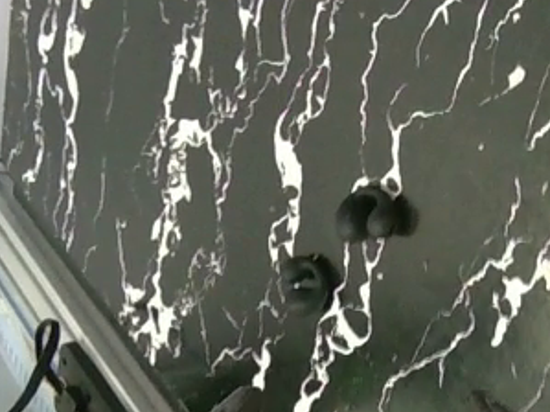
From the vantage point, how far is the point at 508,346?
0.240 metres

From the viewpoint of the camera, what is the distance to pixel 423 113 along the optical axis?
26.4cm

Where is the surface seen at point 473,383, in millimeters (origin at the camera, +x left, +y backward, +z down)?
(-73, -253, 65)

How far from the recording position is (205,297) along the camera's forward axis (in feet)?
1.289

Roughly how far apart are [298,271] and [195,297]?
0.332ft

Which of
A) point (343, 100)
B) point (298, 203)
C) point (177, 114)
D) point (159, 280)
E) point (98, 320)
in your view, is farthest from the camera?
point (98, 320)

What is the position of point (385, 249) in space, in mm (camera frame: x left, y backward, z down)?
(-44, -284, 17)

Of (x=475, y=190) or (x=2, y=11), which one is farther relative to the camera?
(x=2, y=11)

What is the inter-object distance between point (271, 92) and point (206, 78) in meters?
0.051

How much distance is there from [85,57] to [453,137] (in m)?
0.289

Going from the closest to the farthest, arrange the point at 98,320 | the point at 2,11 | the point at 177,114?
the point at 177,114 → the point at 98,320 → the point at 2,11

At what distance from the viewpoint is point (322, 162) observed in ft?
1.016

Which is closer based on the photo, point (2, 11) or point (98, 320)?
point (98, 320)

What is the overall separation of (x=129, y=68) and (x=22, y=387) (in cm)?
32.7

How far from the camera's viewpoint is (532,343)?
0.763ft

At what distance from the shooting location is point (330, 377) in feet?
1.040

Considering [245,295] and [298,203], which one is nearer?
[298,203]

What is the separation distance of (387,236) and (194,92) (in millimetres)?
152

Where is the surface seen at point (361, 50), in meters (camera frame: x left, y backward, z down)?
(-0.034, -0.287, -0.060)

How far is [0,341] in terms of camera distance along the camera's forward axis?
25.68 inches

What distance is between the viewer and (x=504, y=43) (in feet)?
0.774

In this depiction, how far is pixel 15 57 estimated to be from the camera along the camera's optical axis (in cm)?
56.1

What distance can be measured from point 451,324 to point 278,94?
0.431ft
